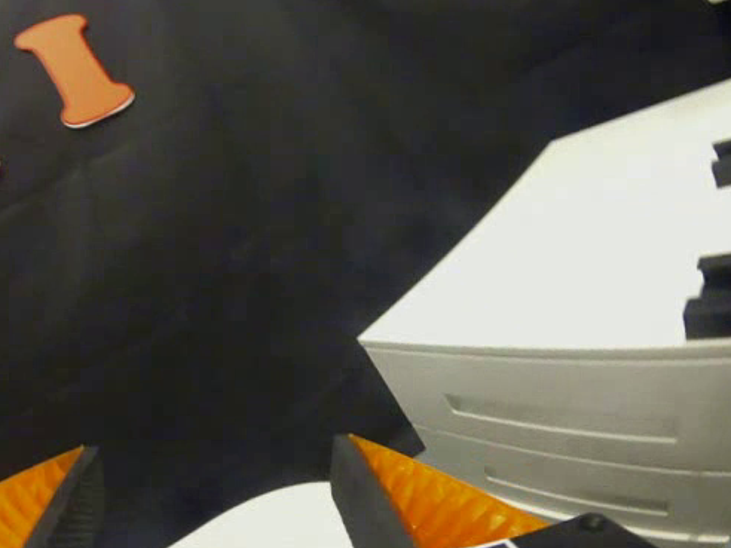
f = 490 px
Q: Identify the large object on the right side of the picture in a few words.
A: A white unit with drawer-like panels
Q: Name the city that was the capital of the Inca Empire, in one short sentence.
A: The capital of the Inca Empire was Cusco.
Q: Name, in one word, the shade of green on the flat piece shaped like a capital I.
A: Orange
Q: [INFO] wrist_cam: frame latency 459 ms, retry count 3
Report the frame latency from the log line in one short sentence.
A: The frame latency was 459 ms.
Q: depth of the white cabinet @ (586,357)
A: 0.289 metres
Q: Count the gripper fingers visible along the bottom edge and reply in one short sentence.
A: There are two gripper fingers.
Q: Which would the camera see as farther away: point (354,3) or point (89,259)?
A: Point (354,3)
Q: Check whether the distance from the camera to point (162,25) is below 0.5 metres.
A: No
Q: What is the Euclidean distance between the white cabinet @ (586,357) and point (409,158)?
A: 0.998 metres
